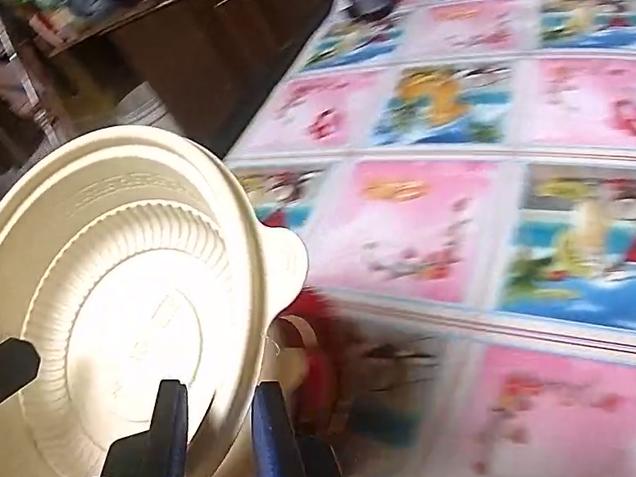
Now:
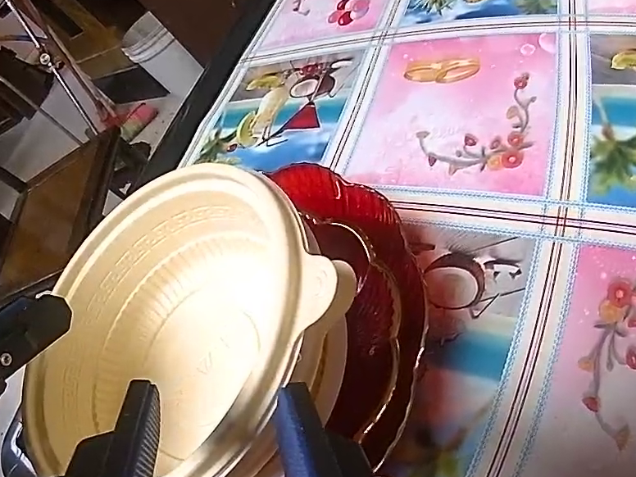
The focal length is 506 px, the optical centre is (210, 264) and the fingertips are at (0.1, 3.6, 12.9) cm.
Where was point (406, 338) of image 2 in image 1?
[336, 411]
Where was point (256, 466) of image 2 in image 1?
out of view
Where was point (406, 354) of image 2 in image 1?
[335, 423]
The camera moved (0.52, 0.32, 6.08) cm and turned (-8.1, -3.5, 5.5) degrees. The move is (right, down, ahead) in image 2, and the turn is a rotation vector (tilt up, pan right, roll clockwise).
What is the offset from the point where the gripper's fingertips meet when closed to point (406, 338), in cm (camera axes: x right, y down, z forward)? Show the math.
Match in image 1: (336, 411)
Lens distortion: too large to triangulate
Depth ~ 18.7 cm
Right of the camera ~ 7.7 cm
Down from the camera ~ 2.9 cm
Offset = (right, down, depth) - fingertips = (7.7, 2.9, 18.7) - (0.1, 3.6, 12.9) = (7.6, -0.7, 5.8) cm
Between the fingers? no
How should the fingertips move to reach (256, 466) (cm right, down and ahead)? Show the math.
Match in image 1: out of view, so can't triangulate
Depth ~ 14.9 cm
Right of the camera ~ 1.4 cm
Down from the camera ~ 6.3 cm
Offset = (right, down, depth) - fingertips = (1.4, 6.3, 14.9) - (0.1, 3.6, 12.9) = (1.3, 2.7, 2.0) cm
Between the fingers? no
